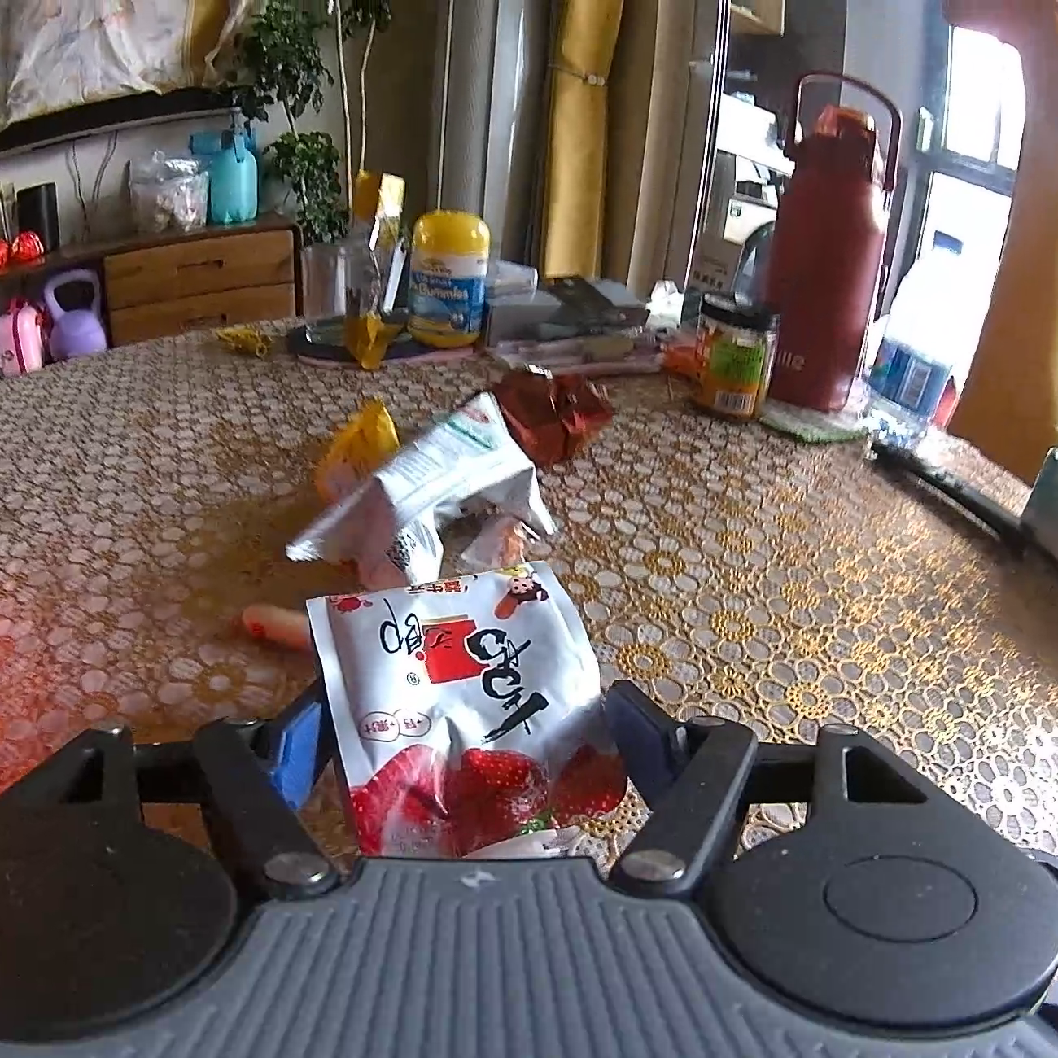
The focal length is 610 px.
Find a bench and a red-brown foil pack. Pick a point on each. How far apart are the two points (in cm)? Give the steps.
Bench: at (806, 570), depth ≈ 27.0 cm
Red-brown foil pack: at (557, 406), depth ≈ 29.7 cm
Difference in the image plane ≈ 14.8 cm
Depth difference = 29.7 − 27.0 = 2.7 cm
Total distance = √(difference in the image plane² + depth difference²) = √(14.8² + 2.7²) = 15.0 cm
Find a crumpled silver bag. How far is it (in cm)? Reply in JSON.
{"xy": [431, 481], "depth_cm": 21.6}
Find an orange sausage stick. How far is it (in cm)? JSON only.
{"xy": [274, 627], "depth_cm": 21.1}
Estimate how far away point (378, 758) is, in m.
0.120
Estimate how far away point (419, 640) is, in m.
0.139
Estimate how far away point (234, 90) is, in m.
1.159
